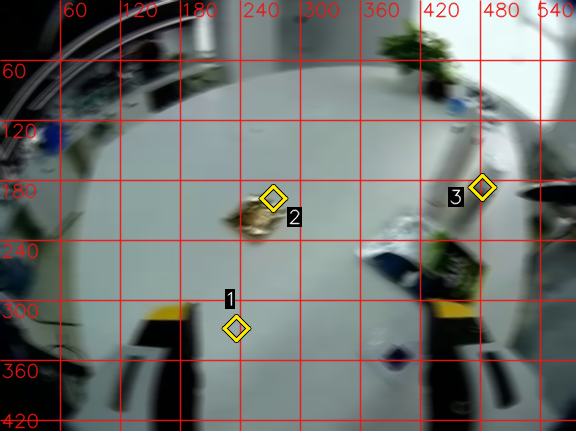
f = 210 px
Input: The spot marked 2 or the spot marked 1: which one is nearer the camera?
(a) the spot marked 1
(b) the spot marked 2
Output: a
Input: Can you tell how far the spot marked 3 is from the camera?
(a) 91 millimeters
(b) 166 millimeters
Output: b
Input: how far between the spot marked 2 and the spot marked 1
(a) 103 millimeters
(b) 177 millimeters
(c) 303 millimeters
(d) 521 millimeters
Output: b
